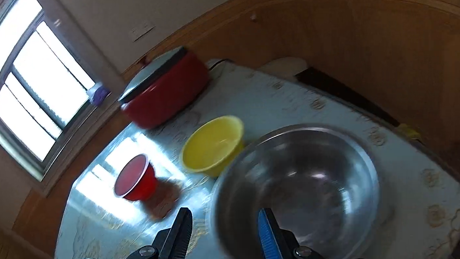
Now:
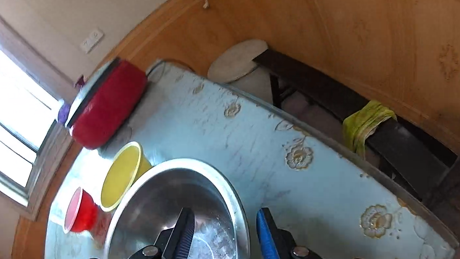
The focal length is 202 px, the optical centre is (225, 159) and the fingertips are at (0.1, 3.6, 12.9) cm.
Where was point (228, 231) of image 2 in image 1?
[341, 188]
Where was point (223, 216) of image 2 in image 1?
[339, 176]
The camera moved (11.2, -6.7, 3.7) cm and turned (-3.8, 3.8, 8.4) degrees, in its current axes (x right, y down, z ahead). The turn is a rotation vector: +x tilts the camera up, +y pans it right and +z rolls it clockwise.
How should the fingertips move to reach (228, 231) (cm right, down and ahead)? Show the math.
In image 1: (341, 188)
Lens distortion: too large to triangulate
Depth ≈ 17.2 cm
Right of the camera ≈ 0.3 cm
Down from the camera ≈ 6.5 cm
From the fingertips = (right, down, depth) − fingertips = (0.3, 6.5, 17.2) − (0.1, 3.6, 12.9) = (0.2, 2.9, 4.3) cm
Between the fingers? no
